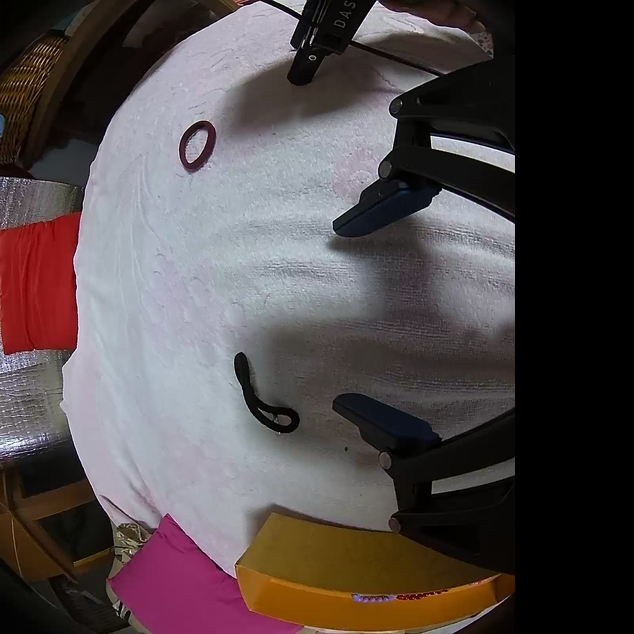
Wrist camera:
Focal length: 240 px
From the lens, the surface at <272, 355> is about 6 inches away.
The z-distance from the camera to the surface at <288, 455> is 6 inches.
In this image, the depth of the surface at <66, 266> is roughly 19 inches.
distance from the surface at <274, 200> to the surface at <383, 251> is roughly 3 inches
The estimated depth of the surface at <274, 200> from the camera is 6 inches.
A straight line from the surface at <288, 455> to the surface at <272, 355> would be 3 inches long.
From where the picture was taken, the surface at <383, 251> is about 5 inches away.
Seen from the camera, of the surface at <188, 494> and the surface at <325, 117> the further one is the surface at <188, 494>.
